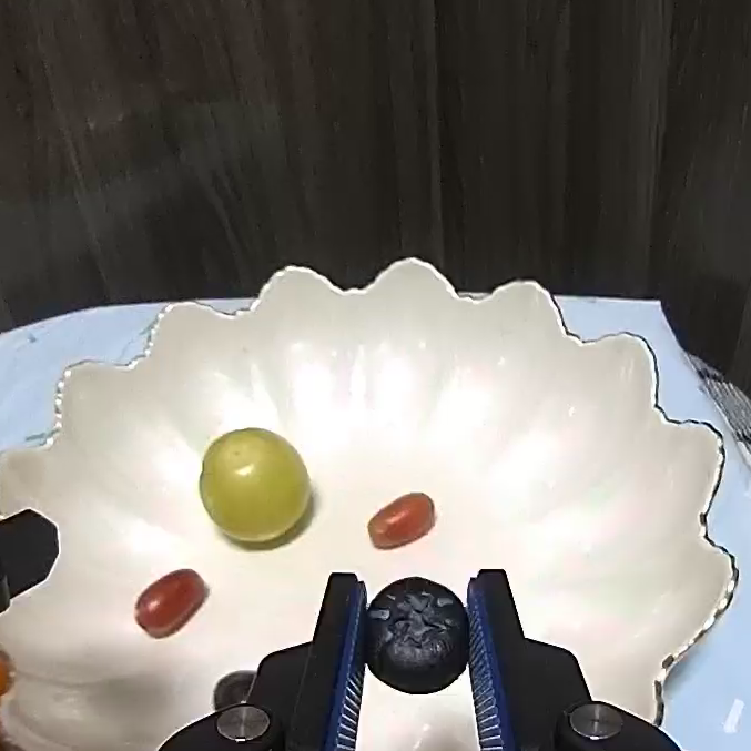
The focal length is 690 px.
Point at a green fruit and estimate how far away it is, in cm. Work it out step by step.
Pixel: (252, 477)
Endpoints: (235, 431), (272, 540)
Size in pixels = sqrt((272 - 235)^2 + (540 - 431)^2) = 115 px
Actual size ≈ 4.8 cm
Distance from the camera = focal length * actual size / size in pixels = 690 * 4.8 / 115 = 28.8 cm
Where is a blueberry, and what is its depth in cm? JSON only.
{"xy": [418, 637], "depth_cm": 10.6}
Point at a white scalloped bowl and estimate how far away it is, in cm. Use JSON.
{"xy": [543, 446], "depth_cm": 30.5}
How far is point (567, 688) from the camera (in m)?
0.084
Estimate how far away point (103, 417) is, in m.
0.295
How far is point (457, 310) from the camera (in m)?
0.333
